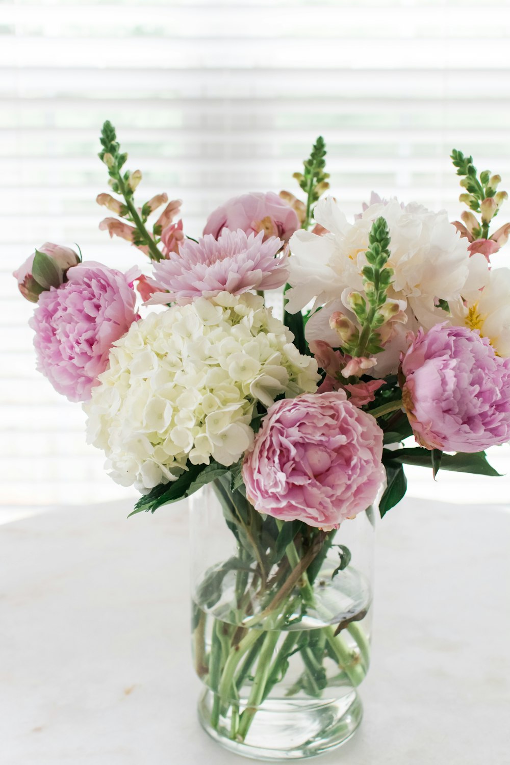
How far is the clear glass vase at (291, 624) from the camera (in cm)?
68.0
